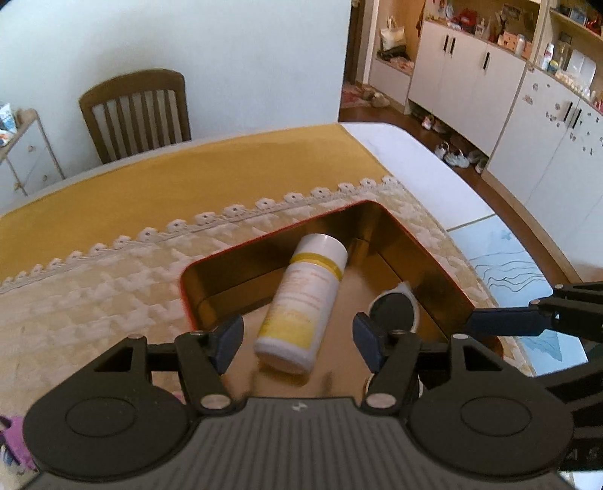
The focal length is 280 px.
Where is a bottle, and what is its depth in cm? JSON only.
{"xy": [292, 330], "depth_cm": 17.6}
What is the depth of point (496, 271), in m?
0.283
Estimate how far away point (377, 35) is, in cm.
214.3
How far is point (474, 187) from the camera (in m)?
1.650
